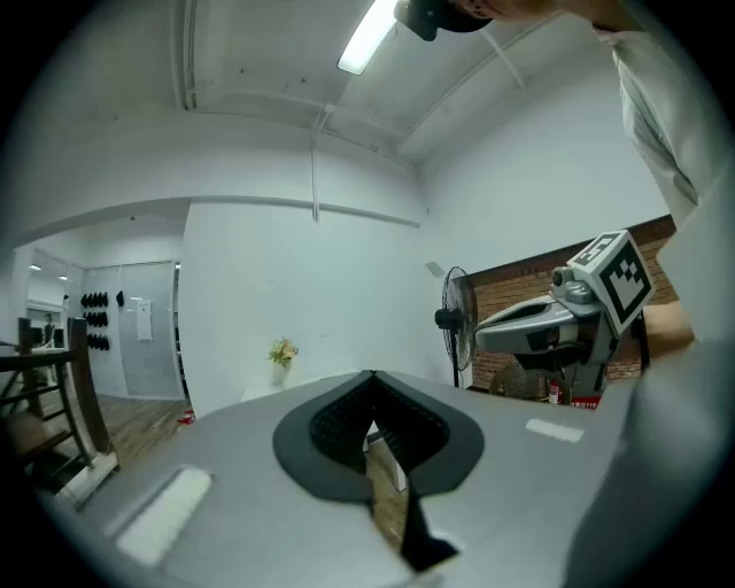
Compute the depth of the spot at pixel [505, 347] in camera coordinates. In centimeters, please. 14.5 cm
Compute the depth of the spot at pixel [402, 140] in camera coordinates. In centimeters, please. 178.0 cm
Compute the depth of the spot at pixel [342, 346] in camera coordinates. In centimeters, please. 130.6 cm
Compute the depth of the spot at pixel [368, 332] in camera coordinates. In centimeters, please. 143.3 cm
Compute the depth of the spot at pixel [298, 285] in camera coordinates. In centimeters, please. 121.7 cm
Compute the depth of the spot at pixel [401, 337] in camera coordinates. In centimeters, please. 159.4 cm
